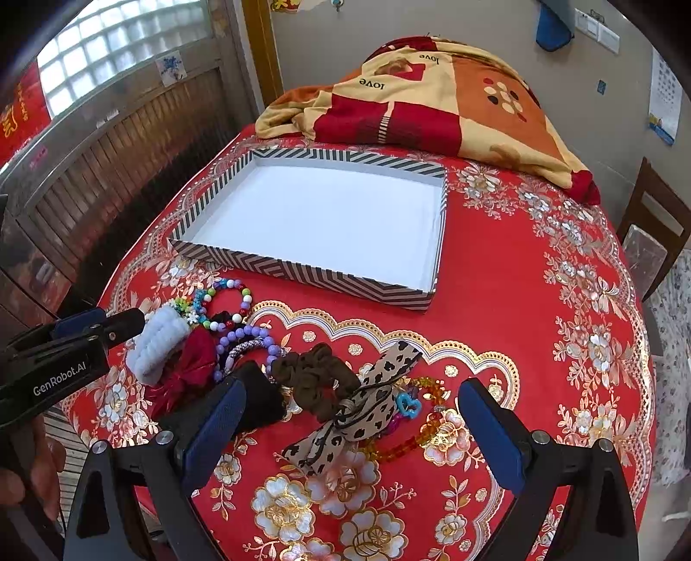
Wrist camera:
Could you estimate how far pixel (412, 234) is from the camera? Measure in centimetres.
approx. 30.4 centimetres
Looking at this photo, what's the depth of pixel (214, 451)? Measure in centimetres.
approx. 7.6 centimetres
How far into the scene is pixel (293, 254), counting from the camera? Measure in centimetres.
approx. 29.7 centimetres
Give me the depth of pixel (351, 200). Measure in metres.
approx. 0.341 metres
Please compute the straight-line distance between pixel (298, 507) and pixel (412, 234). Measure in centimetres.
approx. 30.7 centimetres
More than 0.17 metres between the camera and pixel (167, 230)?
yes
